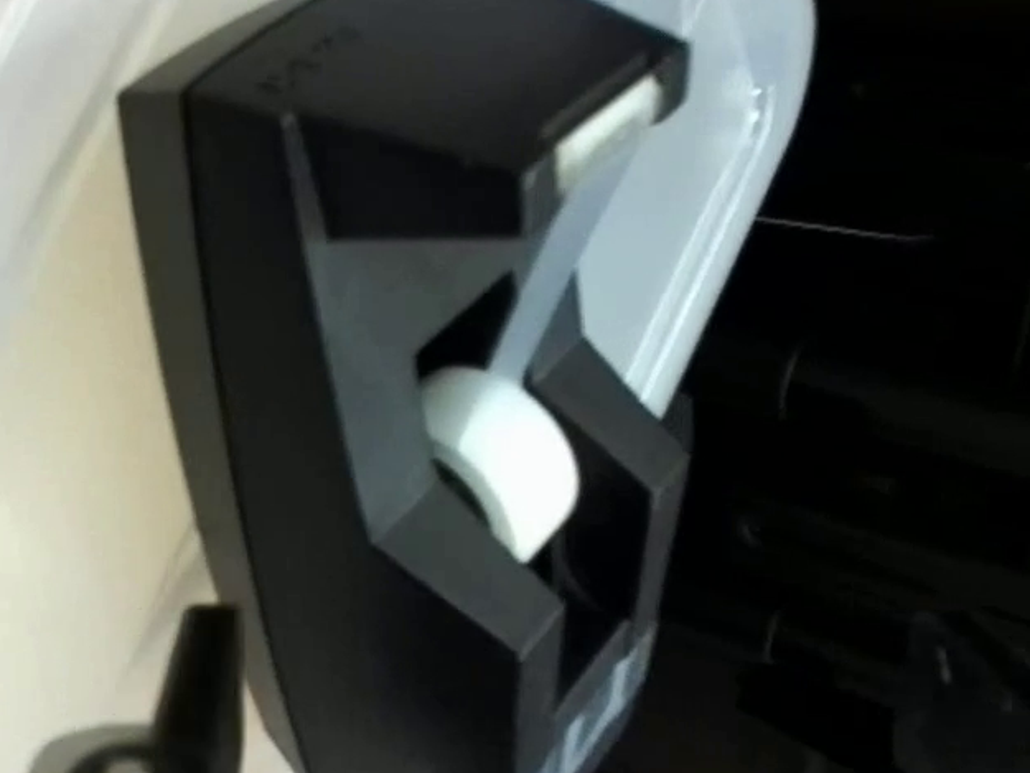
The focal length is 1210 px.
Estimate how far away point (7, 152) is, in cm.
16.1
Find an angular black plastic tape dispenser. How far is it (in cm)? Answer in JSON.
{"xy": [386, 135], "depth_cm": 14.4}
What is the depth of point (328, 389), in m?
0.17
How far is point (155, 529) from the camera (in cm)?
22.3
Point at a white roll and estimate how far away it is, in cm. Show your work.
Position in the image: (495, 432)
Edge pixels: (461, 481), (548, 413)
Apparent size = √((548 - 461)² + (481 - 413)²) = 110 px
True size ≈ 1.9 cm
Depth = focal length · true size / apparent size = 1210 · 1.9 / 110 = 20.9 cm
